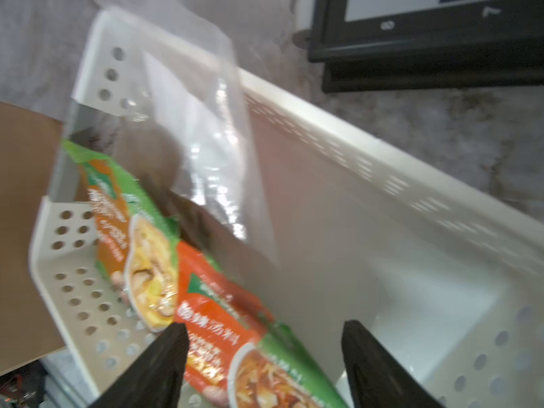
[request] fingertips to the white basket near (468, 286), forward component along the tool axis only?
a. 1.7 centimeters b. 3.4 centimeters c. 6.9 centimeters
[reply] b.
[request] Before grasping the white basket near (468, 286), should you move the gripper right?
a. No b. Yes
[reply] b.
